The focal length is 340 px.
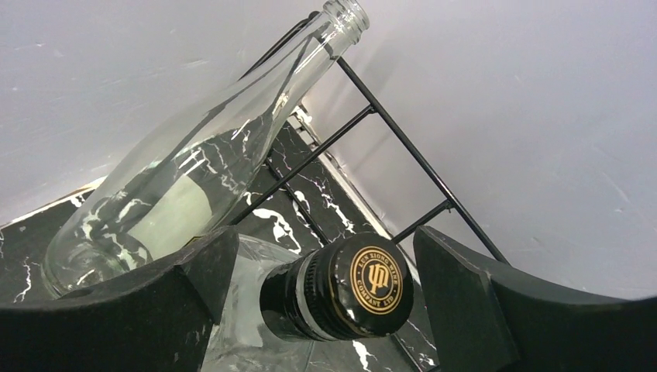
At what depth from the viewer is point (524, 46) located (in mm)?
250

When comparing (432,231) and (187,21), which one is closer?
(432,231)

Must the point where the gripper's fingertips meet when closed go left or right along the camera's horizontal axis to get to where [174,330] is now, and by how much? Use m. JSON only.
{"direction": "left", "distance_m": 0.034}

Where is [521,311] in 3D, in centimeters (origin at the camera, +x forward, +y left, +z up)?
(6.8, -4.0, -2.5)

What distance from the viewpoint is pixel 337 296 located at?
0.095 m

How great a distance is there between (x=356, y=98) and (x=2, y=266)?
1.255 ft

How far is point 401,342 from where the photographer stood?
1.220 ft

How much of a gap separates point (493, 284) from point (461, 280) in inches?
0.71

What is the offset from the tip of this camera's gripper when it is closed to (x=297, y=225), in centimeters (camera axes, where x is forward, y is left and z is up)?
(24.4, 3.0, -2.4)

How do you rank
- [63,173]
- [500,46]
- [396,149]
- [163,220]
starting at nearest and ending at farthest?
[500,46] → [163,220] → [63,173] → [396,149]

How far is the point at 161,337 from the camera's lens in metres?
0.083

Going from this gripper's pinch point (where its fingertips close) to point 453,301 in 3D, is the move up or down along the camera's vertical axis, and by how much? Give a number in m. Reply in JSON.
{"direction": "down", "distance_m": 0.017}

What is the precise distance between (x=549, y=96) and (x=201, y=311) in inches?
10.84

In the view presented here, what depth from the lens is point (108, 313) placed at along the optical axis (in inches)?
2.47

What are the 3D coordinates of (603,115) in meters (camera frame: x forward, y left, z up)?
(0.233, -0.192, 0.052)

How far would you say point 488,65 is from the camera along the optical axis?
0.899 feet

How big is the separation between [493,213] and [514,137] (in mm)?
82

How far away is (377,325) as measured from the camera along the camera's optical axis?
9.4cm

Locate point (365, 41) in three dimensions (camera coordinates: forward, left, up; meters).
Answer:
(0.362, -0.039, 0.160)

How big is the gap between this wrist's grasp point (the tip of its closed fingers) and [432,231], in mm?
52

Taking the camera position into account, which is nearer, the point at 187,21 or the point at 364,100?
the point at 187,21

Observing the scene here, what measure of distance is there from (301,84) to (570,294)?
8.20 inches

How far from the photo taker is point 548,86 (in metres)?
0.249

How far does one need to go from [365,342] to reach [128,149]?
32.4 centimetres

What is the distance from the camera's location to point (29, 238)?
300 millimetres

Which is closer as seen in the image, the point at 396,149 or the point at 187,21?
the point at 187,21

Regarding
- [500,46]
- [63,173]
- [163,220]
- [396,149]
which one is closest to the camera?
[500,46]
